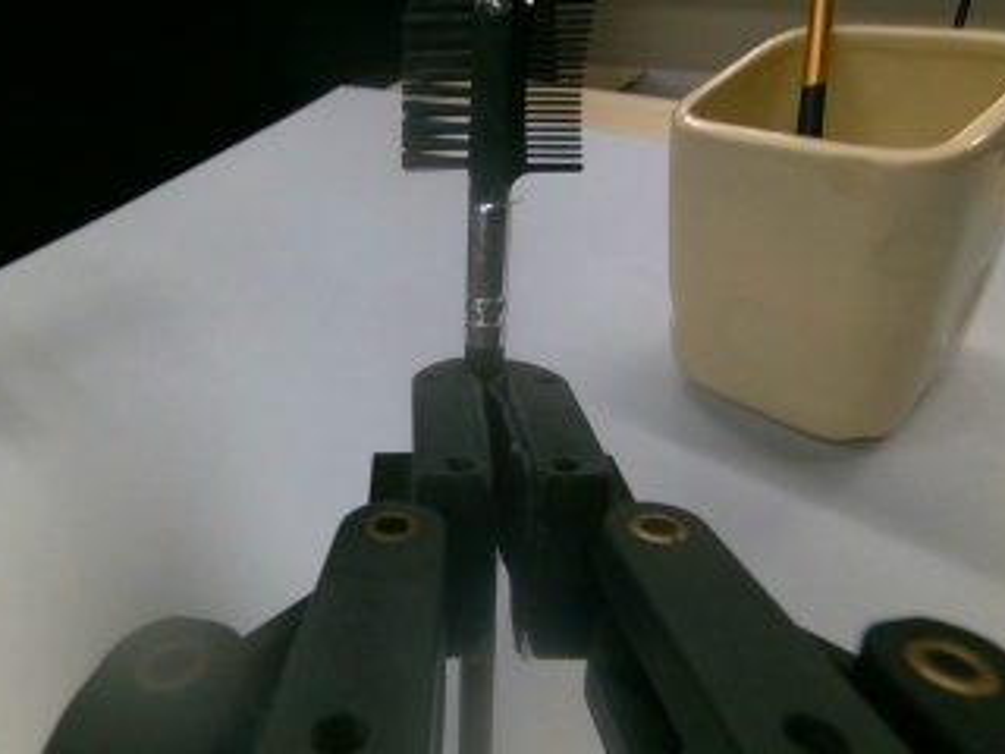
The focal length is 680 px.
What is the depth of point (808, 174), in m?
0.179
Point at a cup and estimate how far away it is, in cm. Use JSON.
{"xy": [836, 230], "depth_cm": 18.3}
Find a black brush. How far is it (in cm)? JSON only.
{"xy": [494, 51], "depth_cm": 9.1}
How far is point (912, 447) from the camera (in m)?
0.229
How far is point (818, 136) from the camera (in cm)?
22.6
